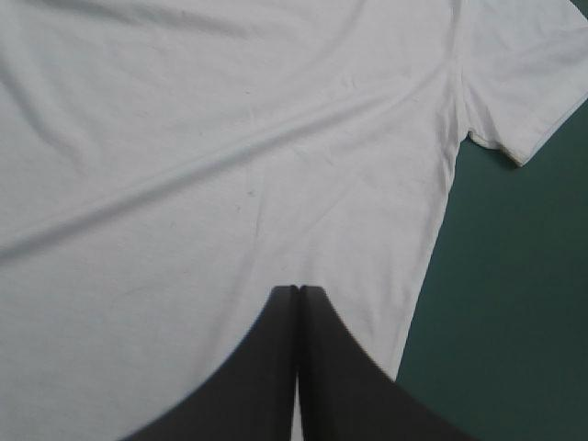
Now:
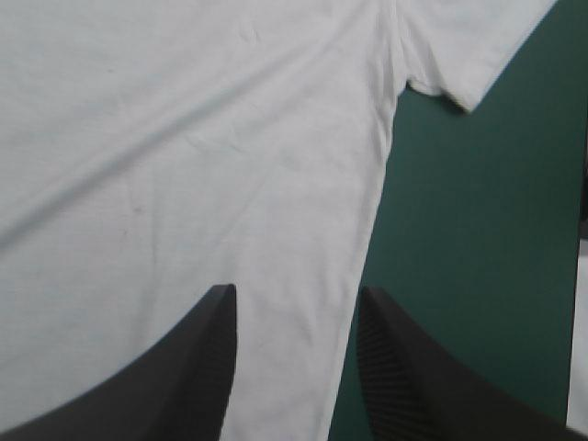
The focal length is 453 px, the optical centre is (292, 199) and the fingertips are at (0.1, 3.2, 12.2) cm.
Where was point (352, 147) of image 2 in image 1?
[420, 176]
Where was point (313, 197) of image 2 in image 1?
[386, 211]
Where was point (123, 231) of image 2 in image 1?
[237, 207]
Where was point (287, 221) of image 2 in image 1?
[362, 226]
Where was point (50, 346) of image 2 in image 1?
[167, 284]
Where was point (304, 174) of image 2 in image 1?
[380, 191]
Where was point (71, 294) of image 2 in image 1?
[191, 247]
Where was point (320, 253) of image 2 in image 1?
[387, 257]
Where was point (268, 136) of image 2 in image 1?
[355, 156]
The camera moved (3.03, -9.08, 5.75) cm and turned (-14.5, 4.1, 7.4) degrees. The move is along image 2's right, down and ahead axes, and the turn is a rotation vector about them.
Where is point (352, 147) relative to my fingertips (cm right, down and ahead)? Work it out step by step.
Same point in image 1: (420, 176)
Lens distortion: small
Without the rotation = (420, 176) rotated by (14.5, -4.1, -7.4) degrees = (379, 44)
Parallax in y = 44 - 147 = -103 px
Pixels from centre = 44 - 199 = -155 px
Depth = (focal length * move down - pixels from centre * move ahead) / parallax = (453 * (-9.08) - (-155) * 5.75) / (-103) = (-4113.24 - (-891.25)) / (-103) = -3221.99 / (-103) = 31.3 cm
Right of the camera = (x - centre x) * depth / focal length = (352 - 292) * 31.3 / 453 = 4.1 cm
Down from the camera = (y - centre y) * depth / focal length = (147 - 199) * 31.3 / 453 = -3.6 cm
Offset = (right, down, depth) - fingertips = (4.1, -3.6, 31.3) - (0.1, 3.2, 12.2) = (4.0, -6.8, 19.1) cm
Between the fingers? no
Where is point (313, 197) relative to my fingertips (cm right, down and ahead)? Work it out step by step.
Same point in image 1: (386, 211)
Lens distortion: small
Without the rotation = (386, 211) rotated by (14.5, -4.1, -7.4) degrees = (348, 85)
Parallax in y = 85 - 197 = -112 px
Pixels from centre = 85 - 199 = -114 px
Depth = (focal length * move down - pixels from centre * move ahead) / parallax = (453 * (-9.08) - (-114) * 5.75) / (-112) = (-4113.24 - (-655.5)) / (-112) = -3457.74 / (-112) = 30.9 cm
Right of the camera = (x - centre x) * depth / focal length = (313 - 292) * 30.9 / 453 = 1.4 cm
Down from the camera = (y - centre y) * depth / focal length = (197 - 199) * 30.9 / 453 = -0.1 cm
Offset = (right, down, depth) - fingertips = (1.4, -0.1, 30.9) - (0.1, 3.2, 12.2) = (1.3, -3.3, 18.7) cm
Between the fingers? no
